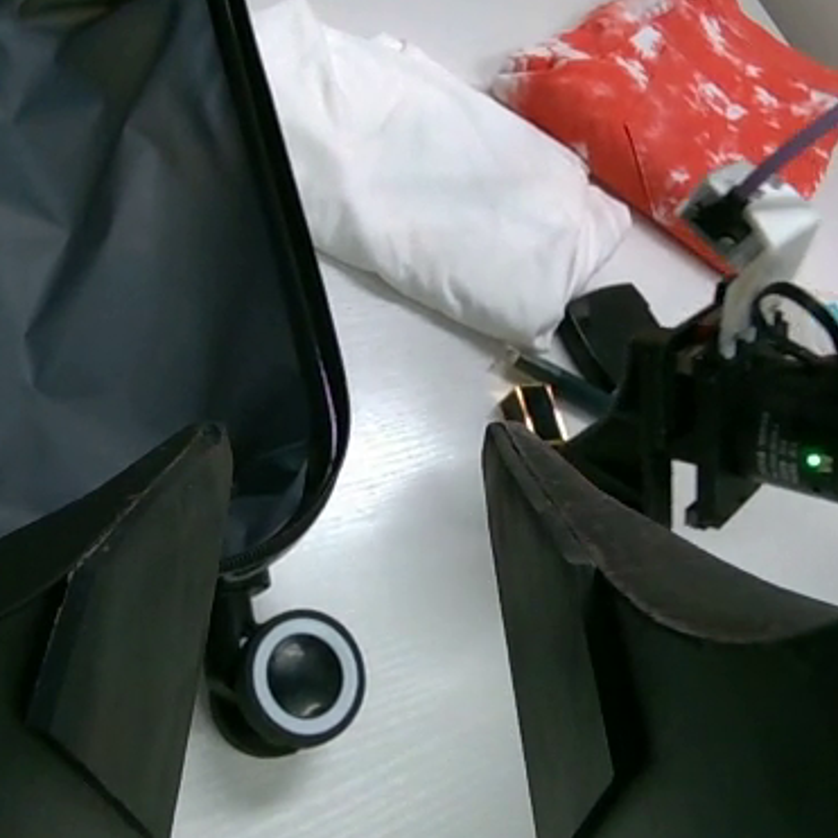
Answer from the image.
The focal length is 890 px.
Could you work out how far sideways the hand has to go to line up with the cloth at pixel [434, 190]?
Right by 1.4 inches
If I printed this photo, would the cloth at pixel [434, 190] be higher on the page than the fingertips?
Yes
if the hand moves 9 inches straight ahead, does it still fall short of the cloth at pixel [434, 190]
Yes
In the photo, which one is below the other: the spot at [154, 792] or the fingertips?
The spot at [154, 792]
